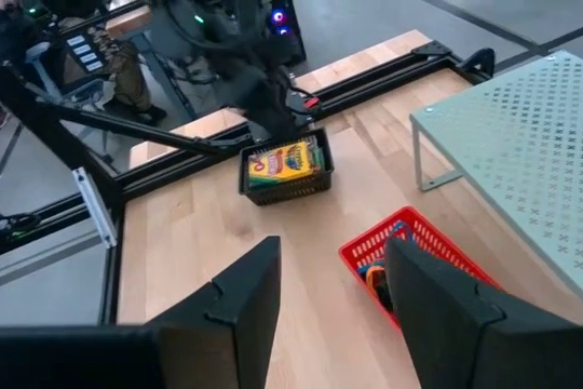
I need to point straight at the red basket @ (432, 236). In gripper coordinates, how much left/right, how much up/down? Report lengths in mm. 145 to the right / 145 down
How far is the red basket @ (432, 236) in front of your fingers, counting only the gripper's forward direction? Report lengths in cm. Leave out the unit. 28.8
